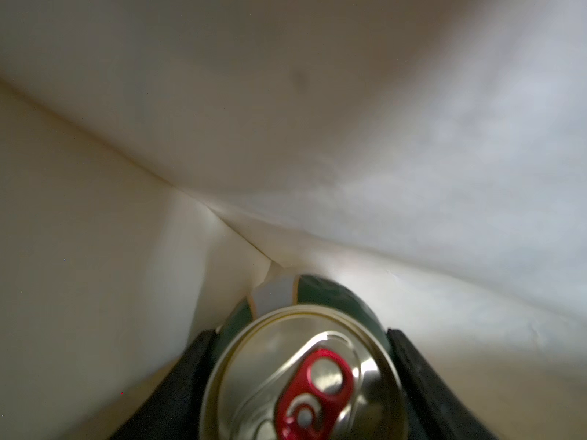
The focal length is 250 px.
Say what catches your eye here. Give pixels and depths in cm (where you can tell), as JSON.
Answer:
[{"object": "green drink can", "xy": [303, 380], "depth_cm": 7.1}, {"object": "cream canvas tote", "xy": [339, 152]}]

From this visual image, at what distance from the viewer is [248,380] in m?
0.071

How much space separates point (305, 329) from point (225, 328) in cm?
2.5

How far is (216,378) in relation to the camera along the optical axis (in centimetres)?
6.9

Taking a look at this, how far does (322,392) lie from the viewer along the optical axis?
2.80 inches

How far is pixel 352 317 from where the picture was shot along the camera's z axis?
7.5 centimetres

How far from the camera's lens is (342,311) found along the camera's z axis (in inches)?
2.97

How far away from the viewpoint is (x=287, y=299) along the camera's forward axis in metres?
0.077

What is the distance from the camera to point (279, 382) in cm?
7.2

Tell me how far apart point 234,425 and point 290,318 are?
1.13 inches

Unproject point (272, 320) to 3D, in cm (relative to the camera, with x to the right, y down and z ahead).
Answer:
(-0.6, 2.7, 7.3)

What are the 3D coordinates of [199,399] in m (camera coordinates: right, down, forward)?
(-0.028, 0.051, 0.079)

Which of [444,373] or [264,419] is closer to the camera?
[264,419]

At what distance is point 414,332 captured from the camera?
0.152m

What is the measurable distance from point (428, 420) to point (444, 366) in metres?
0.111

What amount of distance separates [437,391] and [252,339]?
0.165ft

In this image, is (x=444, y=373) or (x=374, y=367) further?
(x=444, y=373)
